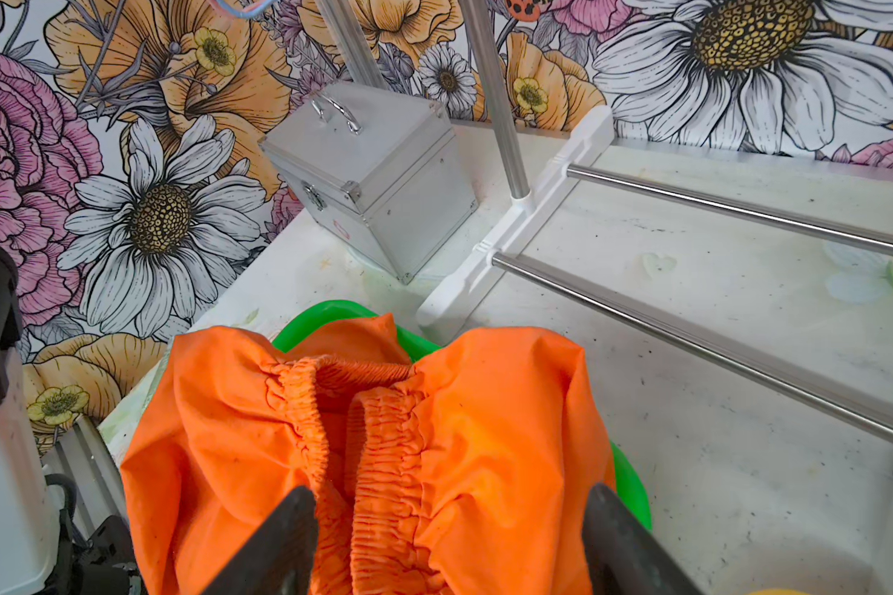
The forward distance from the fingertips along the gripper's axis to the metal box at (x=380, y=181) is 0.39m.
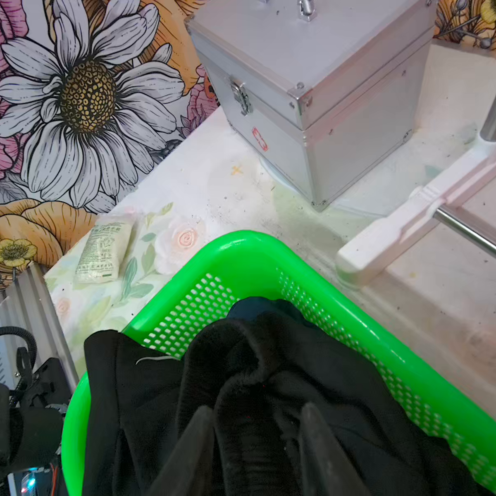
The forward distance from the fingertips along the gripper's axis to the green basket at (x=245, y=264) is 0.20m.
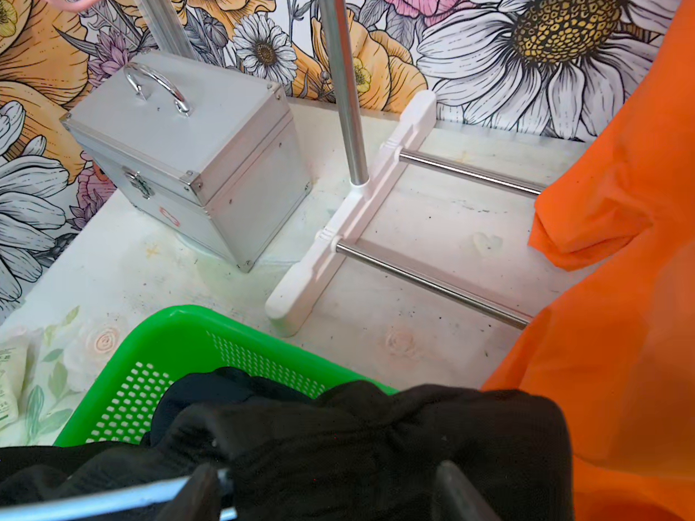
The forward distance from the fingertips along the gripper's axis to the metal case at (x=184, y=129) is 0.37m.
